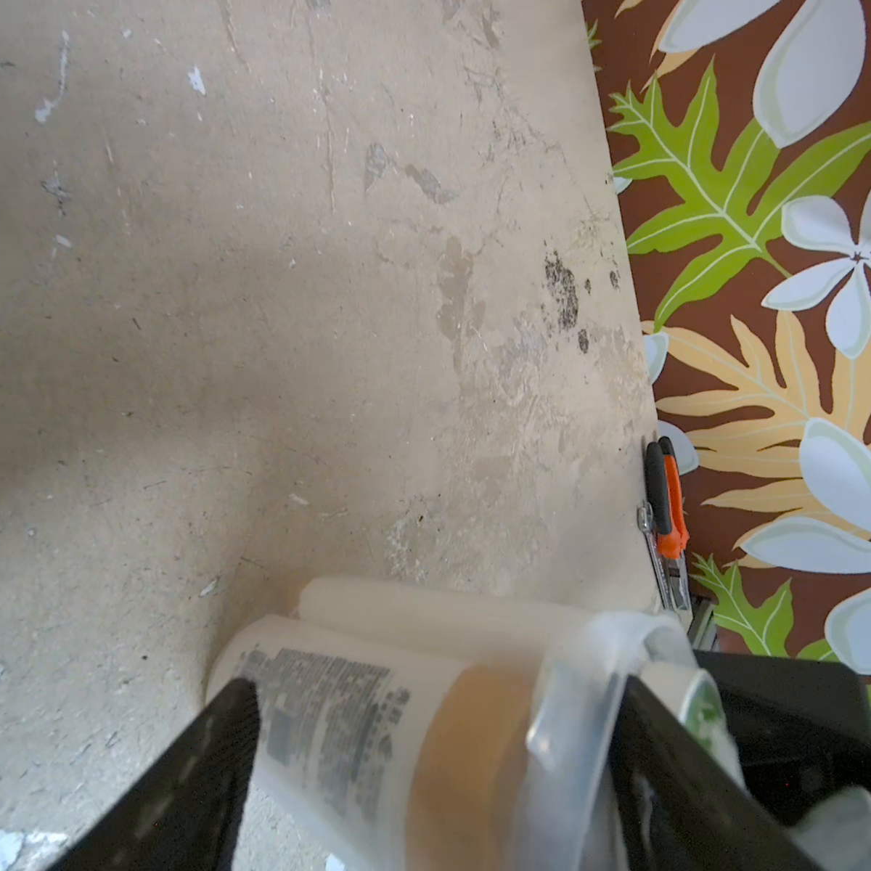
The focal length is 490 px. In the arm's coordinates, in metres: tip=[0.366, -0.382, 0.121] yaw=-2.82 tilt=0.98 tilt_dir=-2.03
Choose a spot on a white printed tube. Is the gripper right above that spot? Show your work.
White printed tube: at (333, 716)
Going straight down, the gripper lands at: (209, 624)
Error right in the image ≈ 0.003 m
Error up in the image ≈ -0.013 m
Image right, in the arm's axes = (cos(yaw), sin(yaw)) = (cos(-2.82), sin(-2.82)) = (-0.949, -0.316)
Image up, in the arm's axes = (-sin(yaw), cos(yaw)) = (0.316, -0.949)
Move = error right × image right + error up × image up = 0.003 × (-0.949, -0.316) + (-0.013) × (0.316, -0.949) = (-0.007, 0.011) m
Target = tip + move = (0.366, -0.382) + (-0.007, 0.011) = (0.359, -0.371) m
Length of the move = √((-0.007)² + 0.011²) = 0.013 m
Lined up (within 0.02 m)? 0.013 < 0.02, so yes
